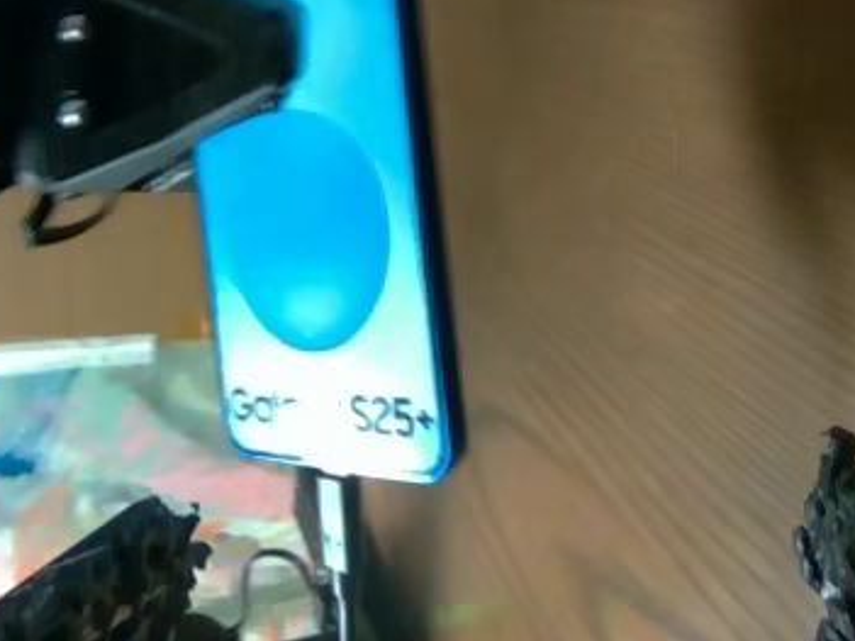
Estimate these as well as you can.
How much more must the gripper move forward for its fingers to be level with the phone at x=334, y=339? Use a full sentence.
The approach-axis offset between the TCP and the phone at x=334, y=339 is 0.082 m.

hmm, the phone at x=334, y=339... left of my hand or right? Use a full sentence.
The lateral correction needed for the phone at x=334, y=339 is to the left.

